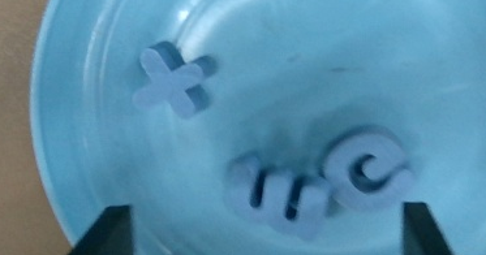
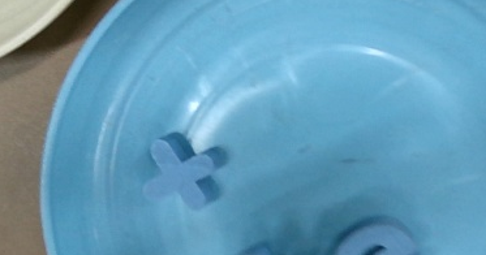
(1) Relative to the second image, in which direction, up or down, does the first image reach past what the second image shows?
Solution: down
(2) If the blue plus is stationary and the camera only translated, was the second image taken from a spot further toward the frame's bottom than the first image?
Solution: no
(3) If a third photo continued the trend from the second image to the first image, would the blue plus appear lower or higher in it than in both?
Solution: higher
